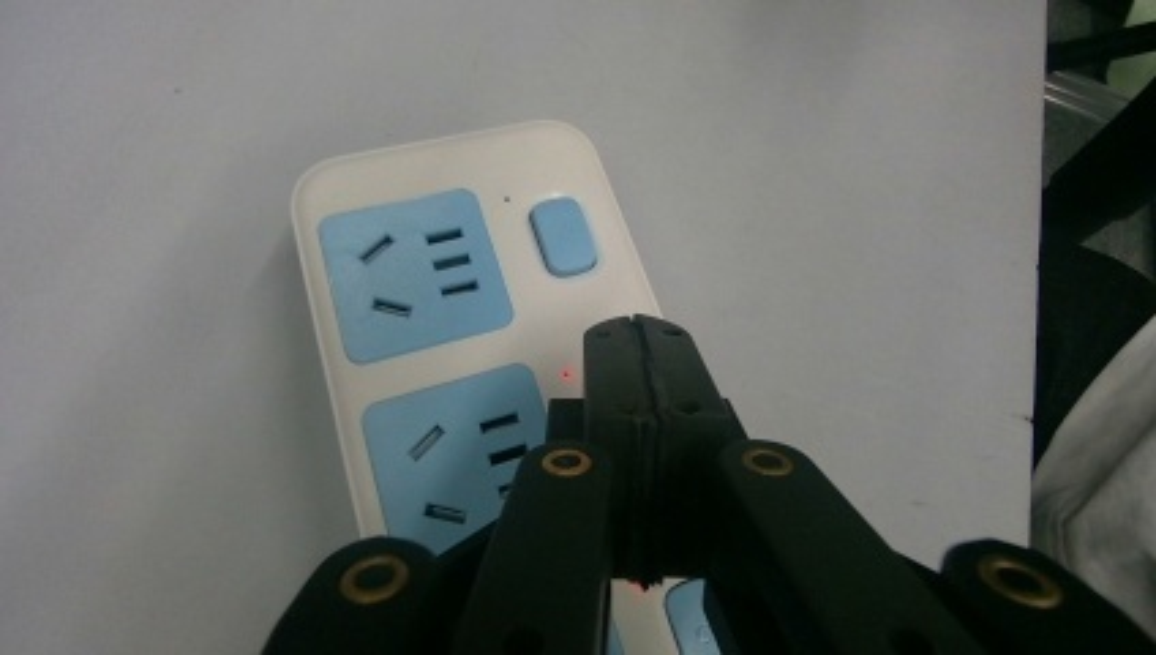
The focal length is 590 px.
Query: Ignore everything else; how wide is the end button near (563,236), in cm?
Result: Around 1.2 cm
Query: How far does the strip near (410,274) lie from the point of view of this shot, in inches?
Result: Around 4.9 in
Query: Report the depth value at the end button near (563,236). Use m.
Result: Around 0.132 m
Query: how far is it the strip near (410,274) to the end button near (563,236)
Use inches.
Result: Around 1.3 in
